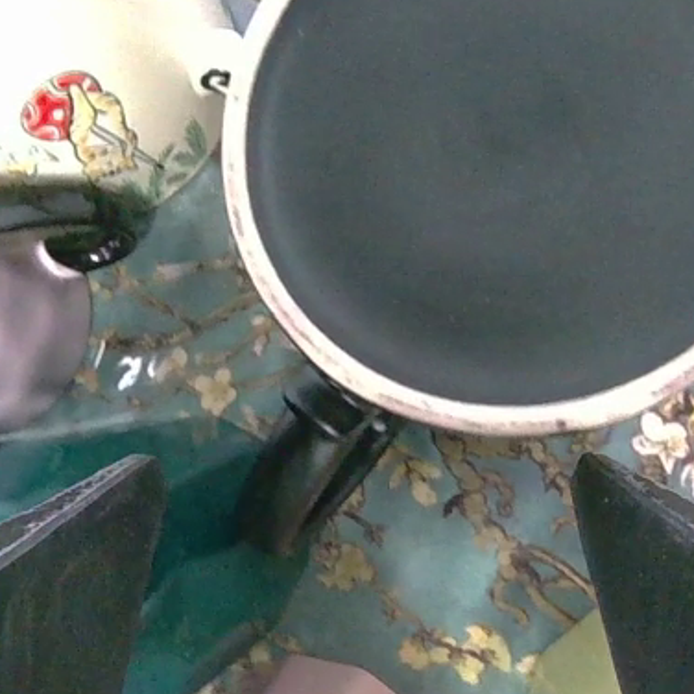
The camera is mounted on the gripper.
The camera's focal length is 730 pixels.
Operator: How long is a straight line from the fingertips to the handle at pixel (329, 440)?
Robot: 1.1cm.
